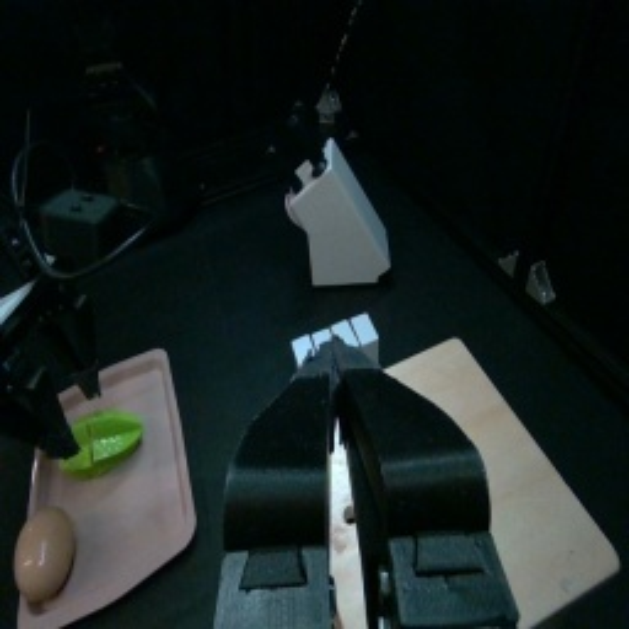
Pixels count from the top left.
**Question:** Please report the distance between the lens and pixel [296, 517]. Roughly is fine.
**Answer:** approximately 6 centimetres

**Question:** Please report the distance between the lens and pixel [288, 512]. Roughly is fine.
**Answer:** approximately 6 centimetres

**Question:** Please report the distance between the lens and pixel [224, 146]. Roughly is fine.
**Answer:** approximately 87 centimetres

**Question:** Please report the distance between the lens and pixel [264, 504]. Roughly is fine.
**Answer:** approximately 6 centimetres

